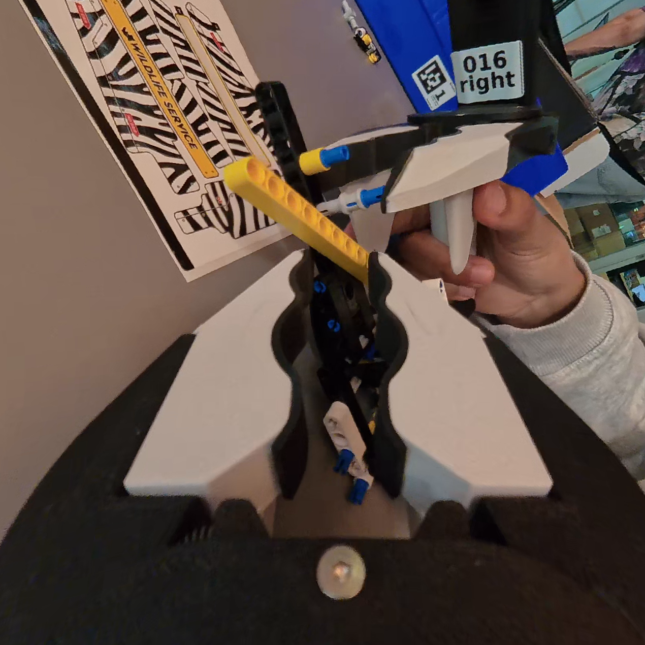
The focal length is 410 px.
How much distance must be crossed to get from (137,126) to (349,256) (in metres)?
0.09

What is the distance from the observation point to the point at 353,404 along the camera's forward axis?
0.16 meters

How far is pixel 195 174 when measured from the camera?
15.4 centimetres

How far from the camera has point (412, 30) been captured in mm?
355

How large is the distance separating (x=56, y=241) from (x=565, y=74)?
466mm

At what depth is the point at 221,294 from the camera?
14.9 cm

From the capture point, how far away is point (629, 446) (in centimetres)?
31.1

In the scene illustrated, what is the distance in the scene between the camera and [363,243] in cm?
19.9

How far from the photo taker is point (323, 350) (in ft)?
0.52

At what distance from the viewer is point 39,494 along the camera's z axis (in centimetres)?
6.7

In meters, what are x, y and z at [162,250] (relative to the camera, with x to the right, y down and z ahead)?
(-0.052, -0.025, 0.136)

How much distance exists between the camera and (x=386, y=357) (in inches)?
4.27

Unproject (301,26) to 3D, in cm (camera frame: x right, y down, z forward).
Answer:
(-1.3, -20.1, 26.2)

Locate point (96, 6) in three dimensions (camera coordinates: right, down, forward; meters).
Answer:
(-0.080, -0.114, 0.143)

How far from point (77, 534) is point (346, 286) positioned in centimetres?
10.8

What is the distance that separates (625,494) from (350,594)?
0.146 feet
